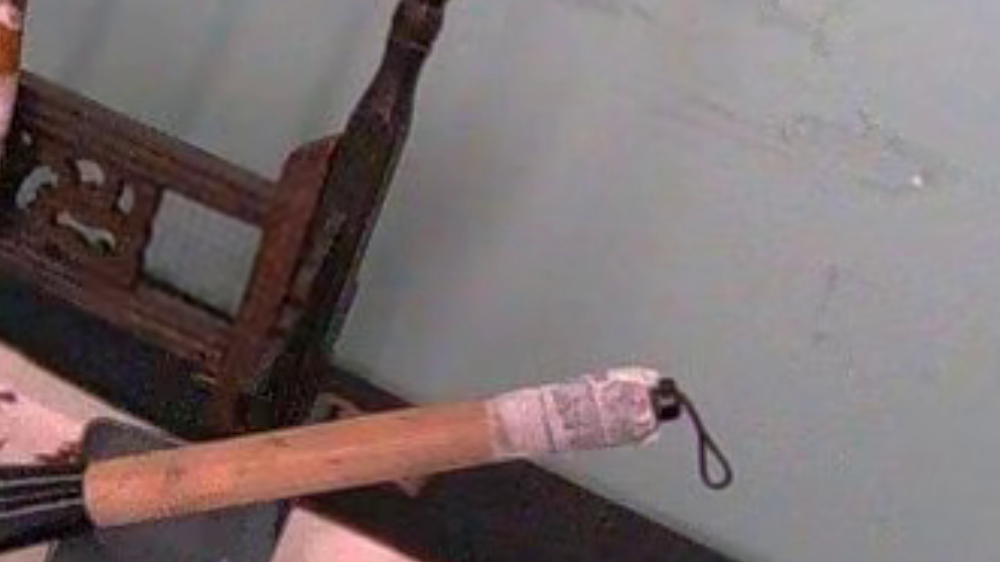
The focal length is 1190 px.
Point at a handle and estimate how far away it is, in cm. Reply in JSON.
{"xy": [587, 412], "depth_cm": 22.6}
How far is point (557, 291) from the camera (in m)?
0.433
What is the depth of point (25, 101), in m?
0.320
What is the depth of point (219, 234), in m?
0.457
